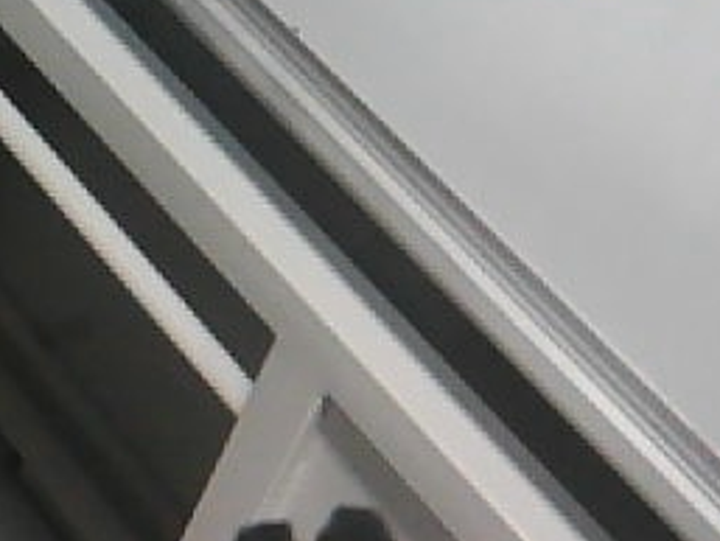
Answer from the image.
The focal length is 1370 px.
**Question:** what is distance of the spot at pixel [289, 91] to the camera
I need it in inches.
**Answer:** 12.3

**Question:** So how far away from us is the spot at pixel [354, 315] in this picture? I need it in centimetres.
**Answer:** 33.8

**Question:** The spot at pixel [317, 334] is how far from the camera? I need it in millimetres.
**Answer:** 343

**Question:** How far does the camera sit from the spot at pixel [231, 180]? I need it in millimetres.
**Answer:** 350

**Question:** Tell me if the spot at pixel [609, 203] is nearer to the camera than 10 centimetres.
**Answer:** no

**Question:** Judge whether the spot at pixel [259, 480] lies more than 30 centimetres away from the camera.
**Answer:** yes

